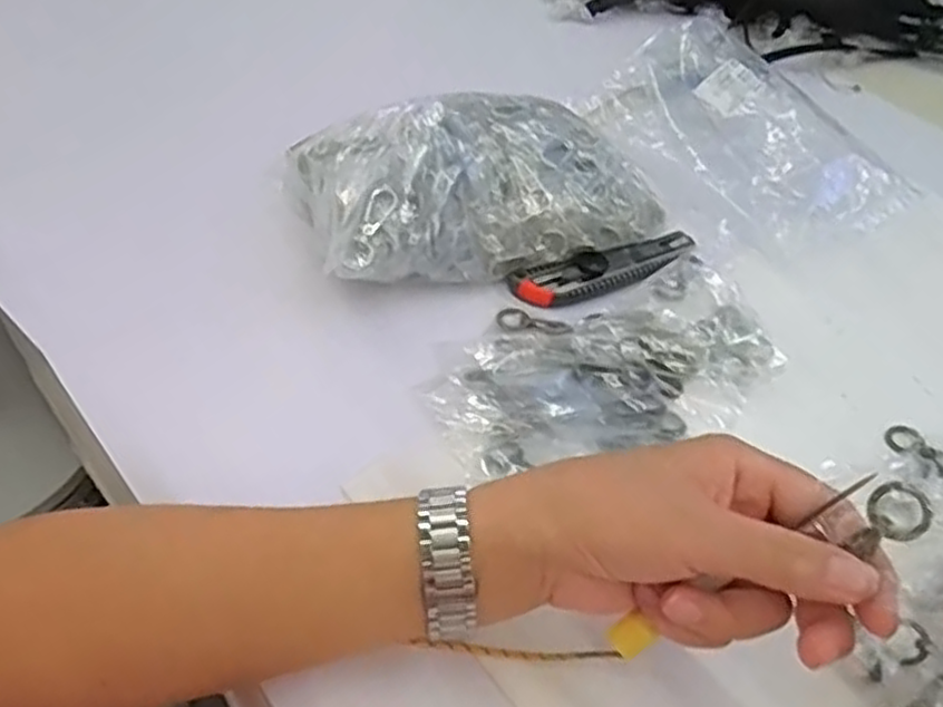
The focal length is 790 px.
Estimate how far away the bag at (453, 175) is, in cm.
54.5
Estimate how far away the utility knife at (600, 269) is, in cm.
55.9
